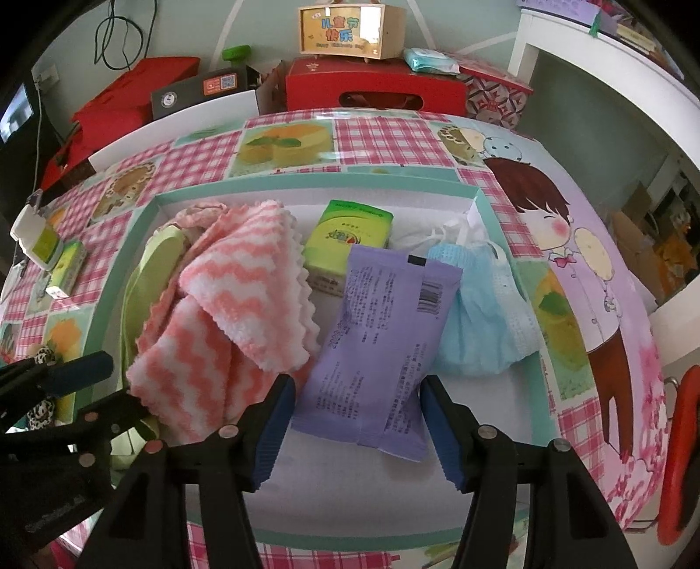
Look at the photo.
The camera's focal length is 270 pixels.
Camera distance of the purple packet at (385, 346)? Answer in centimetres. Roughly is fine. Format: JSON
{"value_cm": 12}
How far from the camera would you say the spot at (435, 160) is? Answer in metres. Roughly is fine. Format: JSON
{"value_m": 0.25}
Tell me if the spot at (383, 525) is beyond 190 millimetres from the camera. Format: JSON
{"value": false}
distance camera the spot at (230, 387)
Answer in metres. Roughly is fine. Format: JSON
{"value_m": 0.13}
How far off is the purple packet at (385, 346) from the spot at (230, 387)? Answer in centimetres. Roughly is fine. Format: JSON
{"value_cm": 8}
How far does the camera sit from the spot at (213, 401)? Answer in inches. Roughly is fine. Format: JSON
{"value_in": 4}
